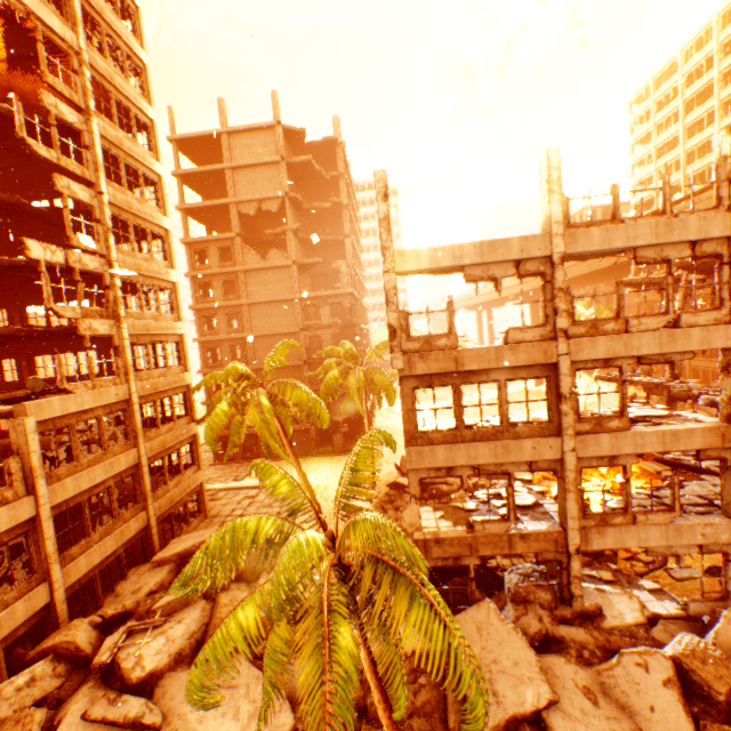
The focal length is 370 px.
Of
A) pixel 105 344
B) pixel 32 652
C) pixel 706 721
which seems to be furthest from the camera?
pixel 105 344

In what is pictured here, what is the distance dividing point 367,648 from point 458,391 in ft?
23.1

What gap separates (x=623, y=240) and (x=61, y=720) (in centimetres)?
2031

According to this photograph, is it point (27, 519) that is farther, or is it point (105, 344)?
point (105, 344)

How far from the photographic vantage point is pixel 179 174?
33.8 meters

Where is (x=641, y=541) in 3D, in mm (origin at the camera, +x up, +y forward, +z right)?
(-5511, 11414, 8614)

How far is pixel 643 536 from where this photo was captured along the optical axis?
11398 millimetres

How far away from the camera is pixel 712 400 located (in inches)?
504

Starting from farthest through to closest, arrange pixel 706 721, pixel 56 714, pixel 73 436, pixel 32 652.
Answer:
pixel 73 436, pixel 32 652, pixel 56 714, pixel 706 721

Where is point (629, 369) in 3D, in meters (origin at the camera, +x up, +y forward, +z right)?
(-0.27, 24.50, 17.72)

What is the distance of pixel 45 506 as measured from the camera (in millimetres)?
12305

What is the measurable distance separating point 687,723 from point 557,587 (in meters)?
3.70

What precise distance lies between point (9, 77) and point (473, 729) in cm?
2846

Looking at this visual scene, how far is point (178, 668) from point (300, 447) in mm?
24497

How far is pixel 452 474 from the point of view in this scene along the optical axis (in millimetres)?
11750

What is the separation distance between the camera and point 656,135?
5038cm

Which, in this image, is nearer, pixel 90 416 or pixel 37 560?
pixel 37 560

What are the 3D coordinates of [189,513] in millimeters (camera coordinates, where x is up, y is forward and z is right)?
(-8410, 20781, -10033)

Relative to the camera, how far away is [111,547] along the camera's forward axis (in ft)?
49.2

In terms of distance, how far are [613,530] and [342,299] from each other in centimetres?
2720

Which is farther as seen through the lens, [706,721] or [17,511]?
[17,511]

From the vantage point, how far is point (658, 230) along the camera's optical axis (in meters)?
10.6

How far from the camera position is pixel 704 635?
439 inches
